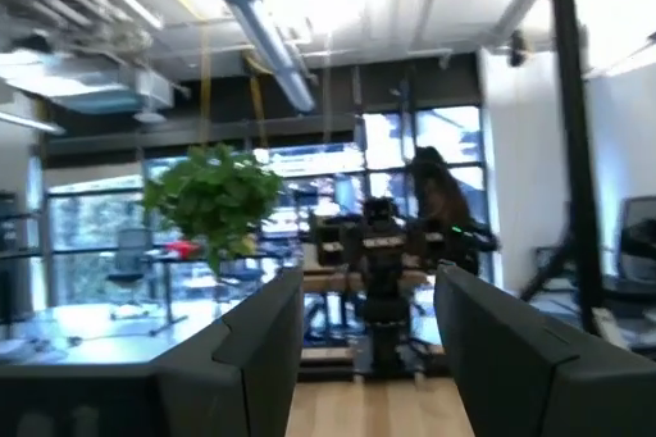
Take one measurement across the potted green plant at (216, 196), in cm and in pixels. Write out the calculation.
Actual size ~ 17.1 cm
Endpoints: (182, 236), (253, 155)
Size in pixels = sqrt((253 - 182)**2 + (236 - 155)**2) = 108 px
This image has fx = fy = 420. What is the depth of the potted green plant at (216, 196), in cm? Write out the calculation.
Depth = focal length * actual size / size in pixels = 420 * 17.1 / 108 = 66.5 cm
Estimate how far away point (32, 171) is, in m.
4.777
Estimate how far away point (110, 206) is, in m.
4.829
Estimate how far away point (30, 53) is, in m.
3.560
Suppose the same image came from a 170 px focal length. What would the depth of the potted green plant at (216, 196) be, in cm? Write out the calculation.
Depth = focal length * actual size / size in pixels = 170 * 17.1 / 108 = 26.9 cm
